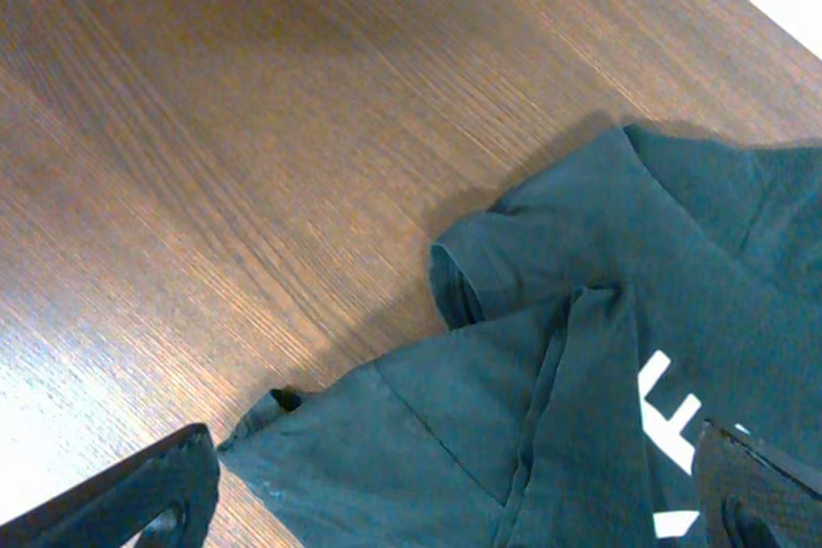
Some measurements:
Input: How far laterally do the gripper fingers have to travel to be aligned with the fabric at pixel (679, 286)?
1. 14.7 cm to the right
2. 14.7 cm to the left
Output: 1
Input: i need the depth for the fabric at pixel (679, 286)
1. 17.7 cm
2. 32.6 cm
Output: 2
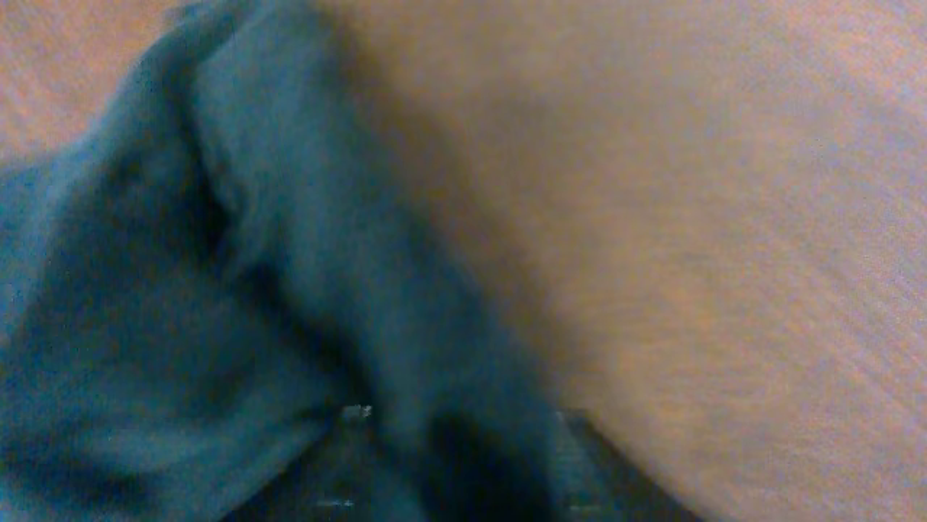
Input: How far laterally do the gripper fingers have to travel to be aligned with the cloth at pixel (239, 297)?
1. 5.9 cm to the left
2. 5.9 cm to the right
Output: 1
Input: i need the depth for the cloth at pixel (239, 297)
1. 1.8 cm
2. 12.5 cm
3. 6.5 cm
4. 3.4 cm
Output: 2
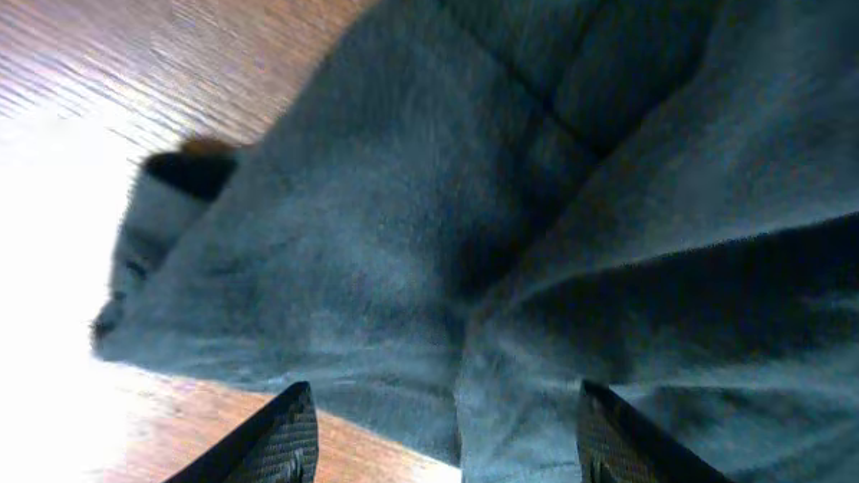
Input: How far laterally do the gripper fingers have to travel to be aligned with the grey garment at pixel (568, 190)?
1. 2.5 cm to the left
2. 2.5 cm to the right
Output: 2
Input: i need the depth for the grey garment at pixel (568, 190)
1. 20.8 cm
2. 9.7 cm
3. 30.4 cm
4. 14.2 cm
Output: 2
